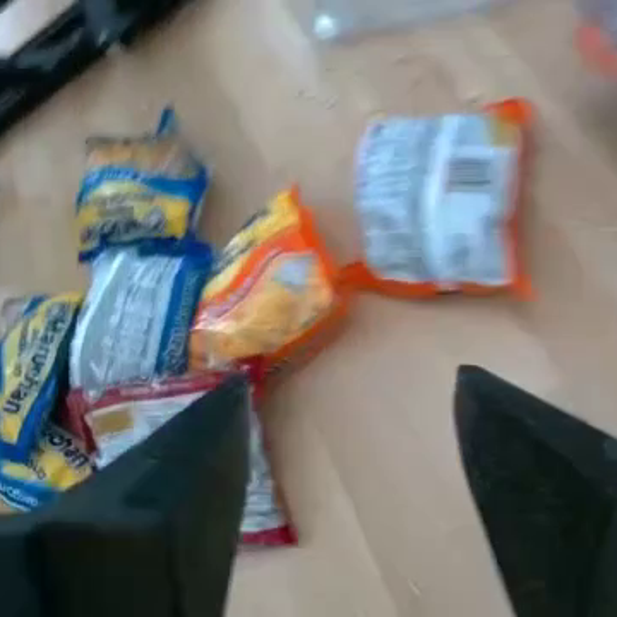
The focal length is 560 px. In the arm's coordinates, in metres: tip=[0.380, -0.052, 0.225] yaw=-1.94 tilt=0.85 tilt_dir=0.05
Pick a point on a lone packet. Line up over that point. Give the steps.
Lone packet: at (439, 172)
Where the gripper would land: (494, 492)
Error right in the picture ~ -0.001 m
Error up in the picture ~ 0.174 m
Picture right, in the arm's axes = (cos(yaw), sin(yaw)) = (cos(-1.94), sin(-1.94)) = (-0.361, -0.933)
Picture up, in the arm's axes = (-sin(yaw), cos(yaw)) = (0.933, -0.361)
Move = error right * picture right + error up * picture up = -0.001 * (-0.361, -0.933) + 0.174 * (0.933, -0.361) = (0.163, -0.062) m
Goal = tip + move = (0.380, -0.052) + (0.163, -0.062) = (0.543, -0.114) m
Distance to move = sqrt(0.163**2 + (-0.062)**2) = 0.174 m
Lined up already (within 0.02 m)? 0.174 >= 0.02, so no
